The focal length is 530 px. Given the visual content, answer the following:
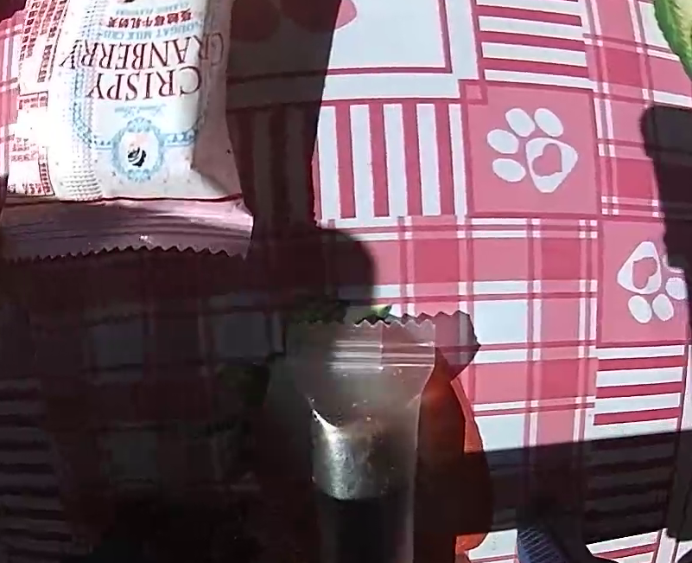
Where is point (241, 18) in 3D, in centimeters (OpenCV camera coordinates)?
(-2.7, -6.9, 12.7)

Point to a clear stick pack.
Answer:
(366, 507)

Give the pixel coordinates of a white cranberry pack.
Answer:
[136,57]

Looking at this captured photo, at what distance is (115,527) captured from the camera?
139mm

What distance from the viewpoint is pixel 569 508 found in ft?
0.459

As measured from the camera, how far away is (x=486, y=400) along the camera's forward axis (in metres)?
0.137

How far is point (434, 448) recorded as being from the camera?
13.8 centimetres

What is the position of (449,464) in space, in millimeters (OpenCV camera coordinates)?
(29, 49, 138)

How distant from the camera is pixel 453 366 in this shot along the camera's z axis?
13.5 cm

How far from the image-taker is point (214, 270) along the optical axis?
0.133 m

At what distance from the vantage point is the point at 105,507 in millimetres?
140

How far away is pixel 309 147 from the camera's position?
0.130 m
